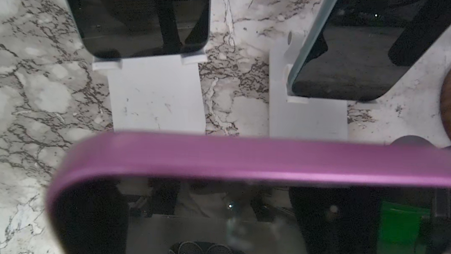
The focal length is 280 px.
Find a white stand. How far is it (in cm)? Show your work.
Position in the image: (154, 86)
Edges: (109, 92), (202, 93)
Span in pixels = sqrt((202 - 109)**2 + (93 - 92)**2) = 93 px
Real span ~ 6.6 cm
Distance = focal length * real span / span in pixels = 280 * 6.6 / 93 = 19.9 cm
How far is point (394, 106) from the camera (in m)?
0.246
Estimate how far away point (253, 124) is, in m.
0.223
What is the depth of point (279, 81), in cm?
22.1
